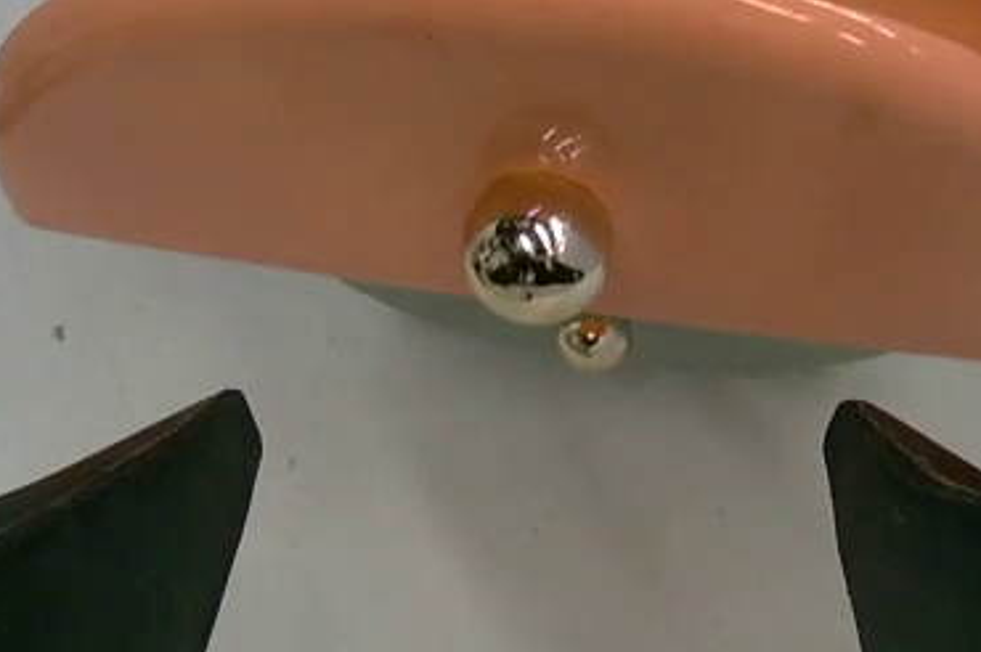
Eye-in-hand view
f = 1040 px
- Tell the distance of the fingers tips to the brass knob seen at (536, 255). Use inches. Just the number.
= 1.0
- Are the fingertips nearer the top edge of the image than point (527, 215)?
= no
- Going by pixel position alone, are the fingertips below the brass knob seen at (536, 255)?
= yes
